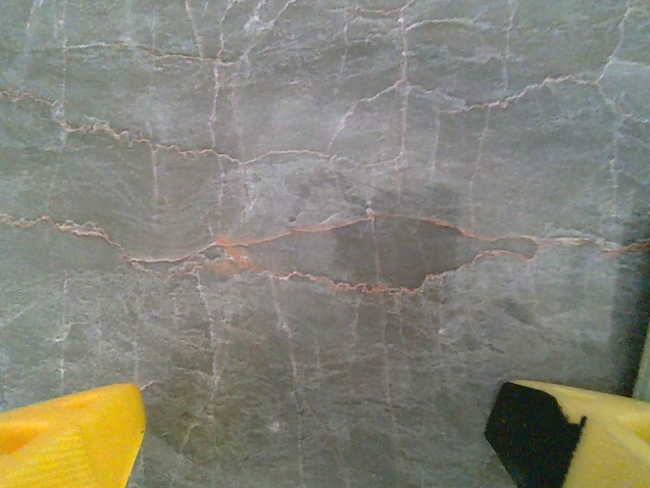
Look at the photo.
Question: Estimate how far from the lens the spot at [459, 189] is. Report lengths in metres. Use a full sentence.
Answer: The spot at [459, 189] is at a depth of 0.090 meters.

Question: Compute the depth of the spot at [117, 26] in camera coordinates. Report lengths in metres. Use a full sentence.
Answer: Looking through the camera, the spot at [117, 26] is about 0.103 meters away.

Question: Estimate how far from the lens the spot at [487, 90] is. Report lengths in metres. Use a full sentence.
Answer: The spot at [487, 90] appears at a camera distance of 0.089 meters.

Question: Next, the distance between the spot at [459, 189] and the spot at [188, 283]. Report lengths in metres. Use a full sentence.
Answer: The distance separating the spot at [459, 189] and the spot at [188, 283] is roughly 0.069 meters.

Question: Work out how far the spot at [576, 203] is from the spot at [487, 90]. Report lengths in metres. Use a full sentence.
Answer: Measured in 3D, the distance from the spot at [576, 203] to the spot at [487, 90] is 0.031 meters.

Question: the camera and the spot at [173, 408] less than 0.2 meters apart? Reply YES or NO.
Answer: YES

